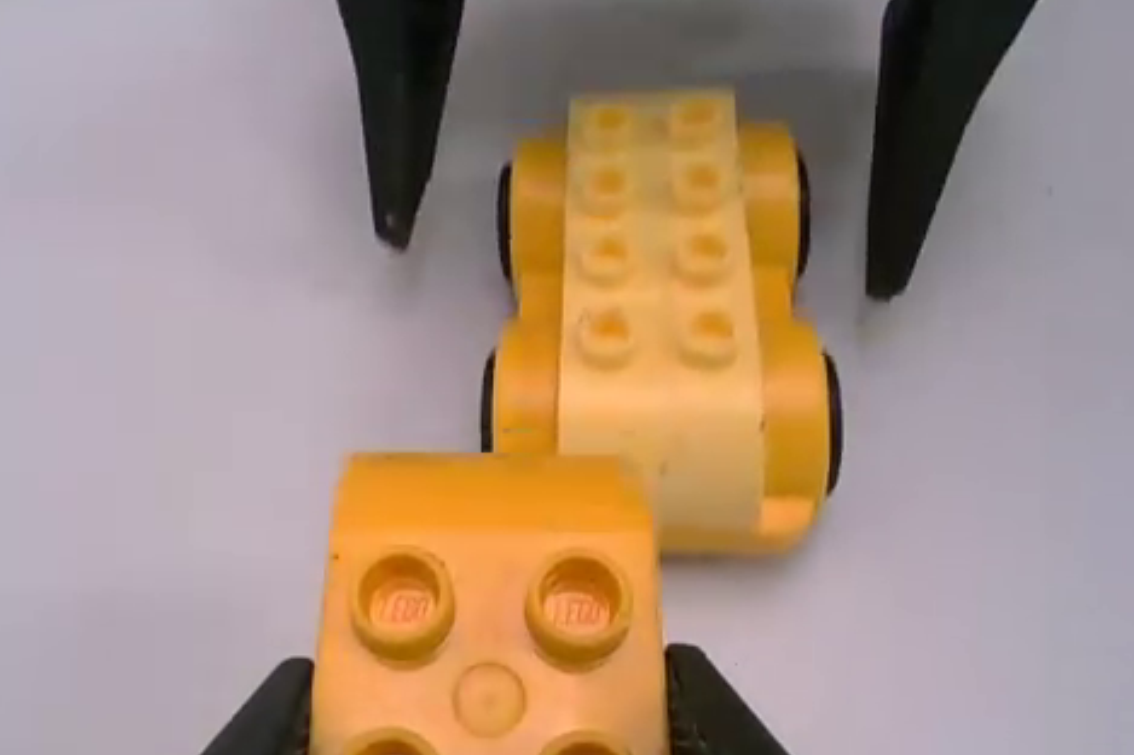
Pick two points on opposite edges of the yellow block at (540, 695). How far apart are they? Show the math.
True size ≈ 3.2 cm
Edge pixels: (313, 695), (663, 695)
Apparent size = 663 - 313 = 350 px
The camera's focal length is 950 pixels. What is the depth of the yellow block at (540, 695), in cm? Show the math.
Distance = focal length · true size / apparent size = 950 · 3.2 / 350 = 8.7 cm
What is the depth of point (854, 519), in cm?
17.2
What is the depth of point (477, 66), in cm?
25.2
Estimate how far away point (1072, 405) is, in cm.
17.8
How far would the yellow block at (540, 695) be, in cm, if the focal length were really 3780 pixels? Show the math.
Distance = focal length · true size / apparent size = 3780 · 3.2 / 350 = 34.6 cm
